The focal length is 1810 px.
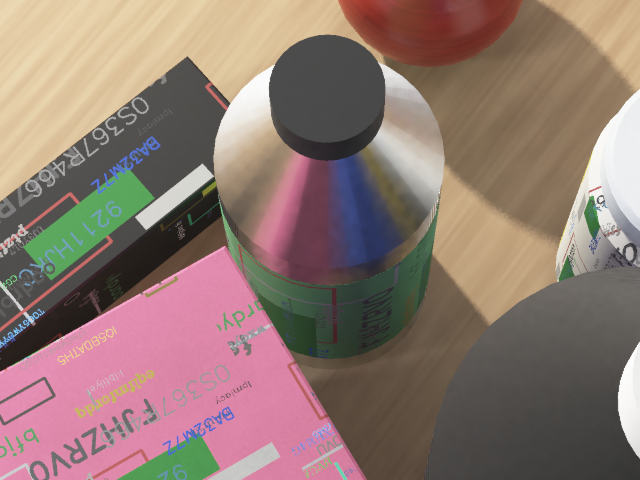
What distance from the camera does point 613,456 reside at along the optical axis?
0.313m

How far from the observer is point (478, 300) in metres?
0.618

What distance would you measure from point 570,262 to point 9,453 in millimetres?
217

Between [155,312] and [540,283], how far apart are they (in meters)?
0.209

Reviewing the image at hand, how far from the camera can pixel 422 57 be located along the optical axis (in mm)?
613

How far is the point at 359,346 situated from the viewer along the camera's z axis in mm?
587

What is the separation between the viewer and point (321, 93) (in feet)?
1.520

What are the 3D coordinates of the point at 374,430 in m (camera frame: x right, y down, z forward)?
(0.018, 0.064, 0.604)

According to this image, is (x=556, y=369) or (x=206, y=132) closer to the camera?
(x=556, y=369)

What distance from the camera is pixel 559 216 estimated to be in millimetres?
627

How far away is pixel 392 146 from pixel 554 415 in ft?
0.556

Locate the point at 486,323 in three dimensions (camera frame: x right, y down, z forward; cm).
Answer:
(5.7, 2.8, 61.5)

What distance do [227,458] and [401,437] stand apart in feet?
0.580

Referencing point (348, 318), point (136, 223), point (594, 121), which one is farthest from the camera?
point (594, 121)

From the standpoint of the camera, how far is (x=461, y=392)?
364 millimetres

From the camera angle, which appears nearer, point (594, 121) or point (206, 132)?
point (206, 132)

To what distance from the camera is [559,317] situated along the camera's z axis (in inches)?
13.93
